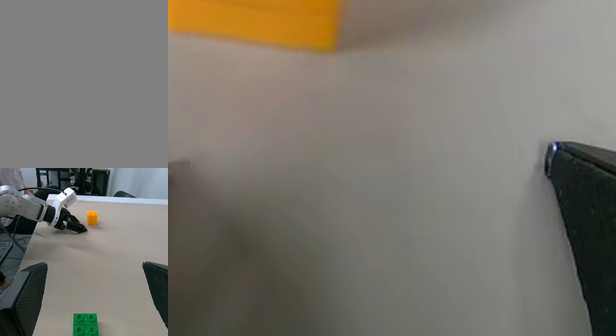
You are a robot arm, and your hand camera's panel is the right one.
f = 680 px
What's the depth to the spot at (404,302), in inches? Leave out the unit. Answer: 3.8
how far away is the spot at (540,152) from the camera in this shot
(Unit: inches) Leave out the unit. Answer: 4.3
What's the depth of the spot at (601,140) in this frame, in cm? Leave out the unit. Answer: 11.3
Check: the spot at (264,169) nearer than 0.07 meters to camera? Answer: No.
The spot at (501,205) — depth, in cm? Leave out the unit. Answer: 10.4
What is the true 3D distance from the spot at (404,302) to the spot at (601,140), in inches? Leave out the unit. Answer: 1.7
